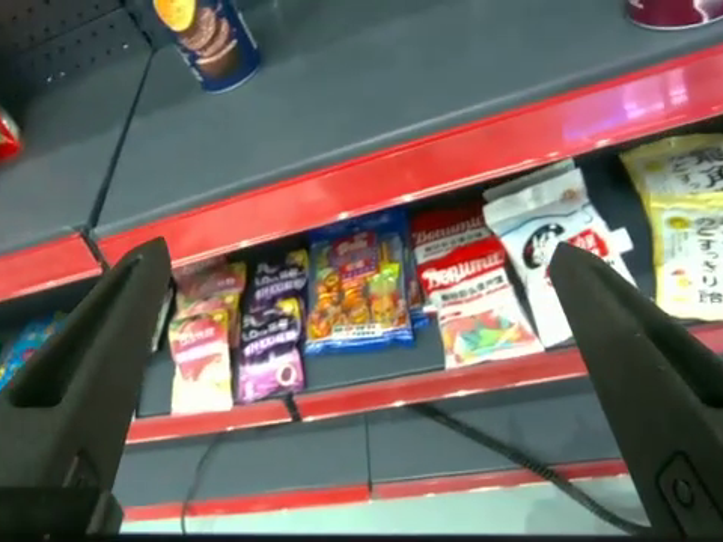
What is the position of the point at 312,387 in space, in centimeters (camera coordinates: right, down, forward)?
(-7.2, 17.1, 72.1)

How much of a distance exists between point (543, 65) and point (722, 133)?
56.1cm

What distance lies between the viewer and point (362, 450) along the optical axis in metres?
1.04

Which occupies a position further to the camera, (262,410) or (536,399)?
(536,399)

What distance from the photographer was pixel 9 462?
66 mm

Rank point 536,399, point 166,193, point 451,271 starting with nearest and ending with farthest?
point 166,193
point 451,271
point 536,399

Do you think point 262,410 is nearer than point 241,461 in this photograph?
Yes

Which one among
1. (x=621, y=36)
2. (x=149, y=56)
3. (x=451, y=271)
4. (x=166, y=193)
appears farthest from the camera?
(x=451, y=271)

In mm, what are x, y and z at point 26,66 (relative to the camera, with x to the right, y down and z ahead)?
(-421, -256, 601)

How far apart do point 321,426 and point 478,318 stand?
1.801 feet

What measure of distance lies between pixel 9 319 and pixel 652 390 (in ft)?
4.00

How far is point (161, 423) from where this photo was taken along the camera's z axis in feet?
2.60

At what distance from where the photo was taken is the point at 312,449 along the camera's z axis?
1067mm

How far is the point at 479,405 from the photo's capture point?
40.03 inches

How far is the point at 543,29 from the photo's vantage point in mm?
360

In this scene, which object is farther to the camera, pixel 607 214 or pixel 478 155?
pixel 607 214

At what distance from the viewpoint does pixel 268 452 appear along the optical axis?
109.2 cm

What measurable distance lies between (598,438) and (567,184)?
0.50 metres

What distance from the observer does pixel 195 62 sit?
444 mm

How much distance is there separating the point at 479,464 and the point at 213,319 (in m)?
0.57

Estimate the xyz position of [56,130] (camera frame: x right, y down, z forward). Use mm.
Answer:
(-352, -162, 554)

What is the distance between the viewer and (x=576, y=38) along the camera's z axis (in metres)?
0.34

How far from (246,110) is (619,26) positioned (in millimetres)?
283
